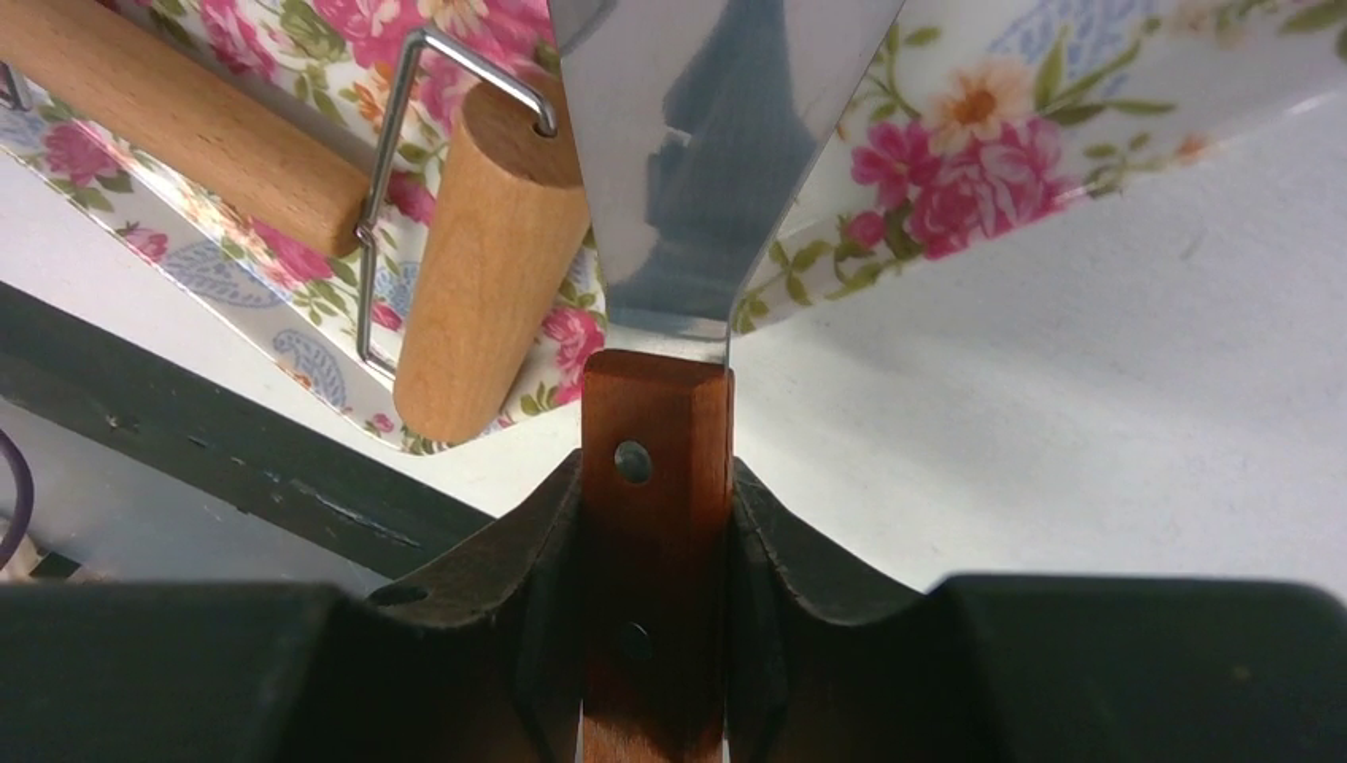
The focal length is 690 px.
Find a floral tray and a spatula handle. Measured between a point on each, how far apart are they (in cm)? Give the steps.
Floral tray: at (1031, 99), depth: about 11.3 cm
Spatula handle: at (132, 86), depth: about 14.8 cm
Gap across the image: about 17.8 cm
Depth gap = 14.8 - 11.3 = 3.5 cm
Distance = sqrt(gap across the image^2 + depth gap^2) = sqrt(17.8^2 + 3.5^2) = 18.1 cm
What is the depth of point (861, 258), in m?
0.131
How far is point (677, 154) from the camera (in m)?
0.098
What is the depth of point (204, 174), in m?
0.152
